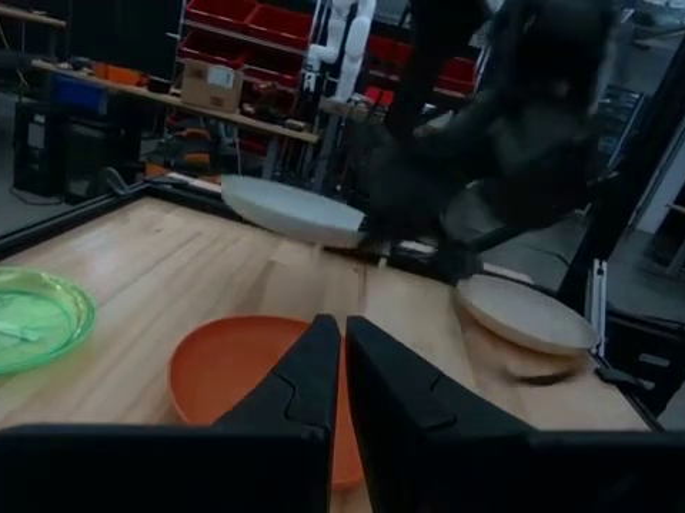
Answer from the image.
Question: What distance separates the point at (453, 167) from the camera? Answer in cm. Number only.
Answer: 40.2

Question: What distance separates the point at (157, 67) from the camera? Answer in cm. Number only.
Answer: 343.5

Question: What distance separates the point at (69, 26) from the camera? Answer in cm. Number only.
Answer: 331.5

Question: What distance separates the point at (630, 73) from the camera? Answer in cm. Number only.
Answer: 439.0

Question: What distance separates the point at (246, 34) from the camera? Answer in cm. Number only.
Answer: 338.9

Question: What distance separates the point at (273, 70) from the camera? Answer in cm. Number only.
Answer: 347.0

